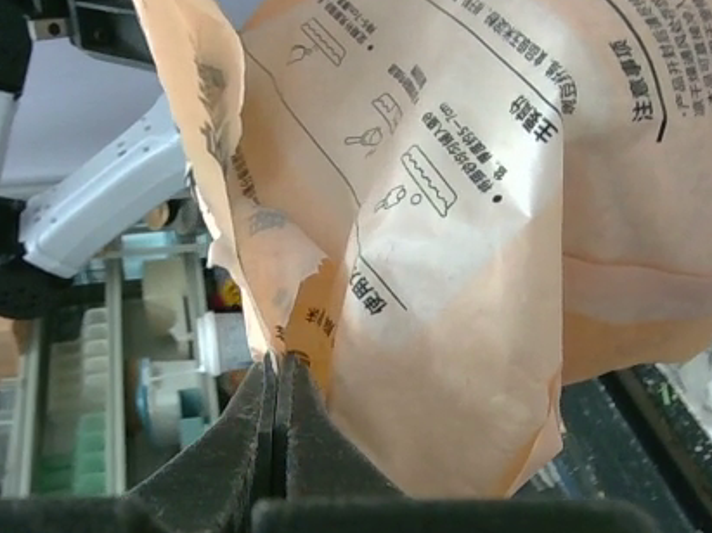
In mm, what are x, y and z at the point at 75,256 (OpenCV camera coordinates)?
(-238, -8, 562)

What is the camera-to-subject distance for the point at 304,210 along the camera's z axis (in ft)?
0.553

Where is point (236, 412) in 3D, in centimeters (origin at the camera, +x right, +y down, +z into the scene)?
(-1.9, 2.3, 10.7)

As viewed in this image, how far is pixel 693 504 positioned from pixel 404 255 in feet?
0.589

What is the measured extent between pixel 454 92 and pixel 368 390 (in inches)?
2.66

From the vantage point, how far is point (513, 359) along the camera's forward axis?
0.136 metres

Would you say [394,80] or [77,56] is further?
[77,56]

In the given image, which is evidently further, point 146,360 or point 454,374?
point 146,360

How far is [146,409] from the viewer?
7.613ft

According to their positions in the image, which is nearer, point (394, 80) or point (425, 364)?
point (425, 364)

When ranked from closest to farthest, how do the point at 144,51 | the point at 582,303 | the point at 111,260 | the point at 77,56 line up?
1. the point at 582,303
2. the point at 144,51
3. the point at 77,56
4. the point at 111,260

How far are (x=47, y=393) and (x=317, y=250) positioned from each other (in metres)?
2.542

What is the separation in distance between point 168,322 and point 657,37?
268.7 centimetres

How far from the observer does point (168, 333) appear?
105.53 inches

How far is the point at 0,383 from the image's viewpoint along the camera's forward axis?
234.5 cm

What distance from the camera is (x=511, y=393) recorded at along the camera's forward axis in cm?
13.7

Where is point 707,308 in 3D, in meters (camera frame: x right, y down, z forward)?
(0.080, 0.010, 0.160)

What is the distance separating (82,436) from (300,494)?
2.401m

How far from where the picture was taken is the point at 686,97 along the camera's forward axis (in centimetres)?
13.2

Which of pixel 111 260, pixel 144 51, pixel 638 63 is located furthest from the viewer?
pixel 111 260

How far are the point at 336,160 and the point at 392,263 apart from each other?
36 millimetres

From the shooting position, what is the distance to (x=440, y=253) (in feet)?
0.472

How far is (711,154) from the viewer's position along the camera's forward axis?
0.137 meters
